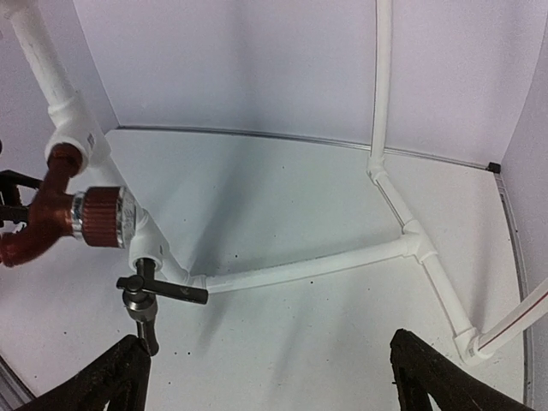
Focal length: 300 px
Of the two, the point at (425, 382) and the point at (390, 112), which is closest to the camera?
The point at (425, 382)

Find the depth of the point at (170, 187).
60.2 cm

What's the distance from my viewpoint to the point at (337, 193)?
53.1 cm

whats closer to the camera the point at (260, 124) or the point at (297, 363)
The point at (297, 363)

